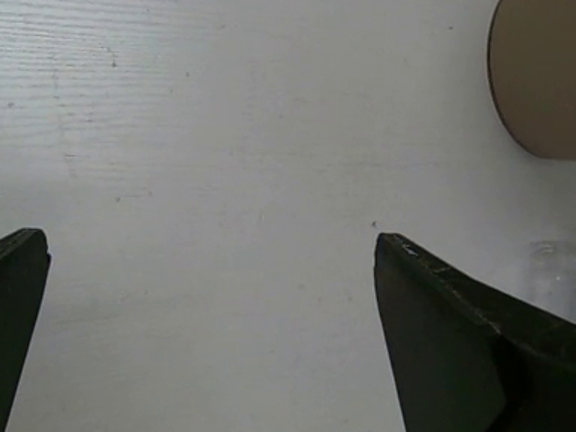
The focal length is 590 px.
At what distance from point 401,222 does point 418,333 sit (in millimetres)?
313

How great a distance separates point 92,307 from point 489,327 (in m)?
0.26

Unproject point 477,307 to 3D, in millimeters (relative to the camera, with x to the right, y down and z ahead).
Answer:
(30, 14, 98)

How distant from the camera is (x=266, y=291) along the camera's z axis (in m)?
0.37

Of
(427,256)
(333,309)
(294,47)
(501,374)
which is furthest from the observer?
(333,309)

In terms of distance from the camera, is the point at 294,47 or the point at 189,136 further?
the point at 294,47

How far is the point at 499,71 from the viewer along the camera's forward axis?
45.6 cm

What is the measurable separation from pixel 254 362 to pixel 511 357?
30.2 centimetres

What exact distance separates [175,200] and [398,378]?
225 millimetres

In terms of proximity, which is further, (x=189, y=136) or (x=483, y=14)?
(x=483, y=14)

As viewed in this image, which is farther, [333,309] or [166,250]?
[333,309]

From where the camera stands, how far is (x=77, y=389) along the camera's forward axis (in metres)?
0.31

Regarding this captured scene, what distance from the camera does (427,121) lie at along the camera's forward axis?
43.4 centimetres

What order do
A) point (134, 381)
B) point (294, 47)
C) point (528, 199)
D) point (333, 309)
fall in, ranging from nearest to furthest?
point (134, 381)
point (294, 47)
point (333, 309)
point (528, 199)

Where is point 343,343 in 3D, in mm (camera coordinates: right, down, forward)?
(36, 85, 407)

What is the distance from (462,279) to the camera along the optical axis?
11.3 centimetres

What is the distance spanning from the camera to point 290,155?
0.37 meters

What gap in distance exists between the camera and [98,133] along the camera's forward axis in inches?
12.08

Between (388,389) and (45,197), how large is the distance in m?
0.27

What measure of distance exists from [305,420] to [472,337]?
32.3 centimetres

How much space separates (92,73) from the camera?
30.2cm

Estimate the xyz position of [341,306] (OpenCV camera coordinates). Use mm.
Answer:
(35, 60, 404)

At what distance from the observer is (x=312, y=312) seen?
0.39 metres
